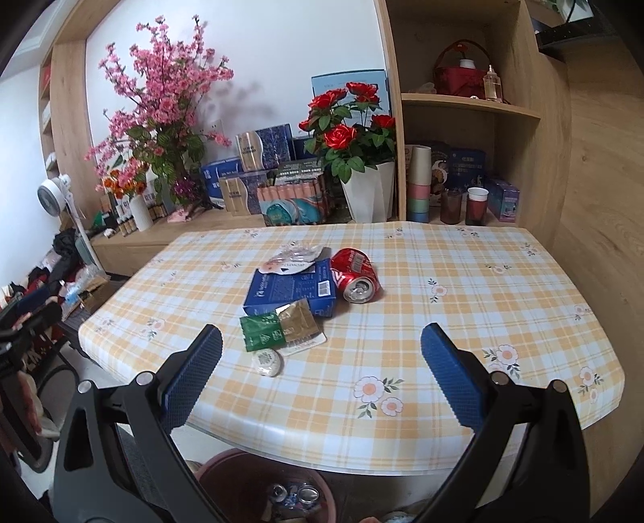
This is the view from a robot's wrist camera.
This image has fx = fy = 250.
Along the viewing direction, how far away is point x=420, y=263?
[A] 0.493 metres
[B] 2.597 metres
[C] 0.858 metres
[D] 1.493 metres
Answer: A
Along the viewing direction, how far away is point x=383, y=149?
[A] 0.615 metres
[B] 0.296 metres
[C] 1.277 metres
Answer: A
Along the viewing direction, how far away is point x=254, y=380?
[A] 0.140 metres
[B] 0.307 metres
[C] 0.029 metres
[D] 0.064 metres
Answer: B
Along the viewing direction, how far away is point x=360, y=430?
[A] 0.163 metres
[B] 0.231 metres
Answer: B
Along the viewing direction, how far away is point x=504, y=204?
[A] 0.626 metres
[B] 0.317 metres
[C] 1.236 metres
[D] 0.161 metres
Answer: A
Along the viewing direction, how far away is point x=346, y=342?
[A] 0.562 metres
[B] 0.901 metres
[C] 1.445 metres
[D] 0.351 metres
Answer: D
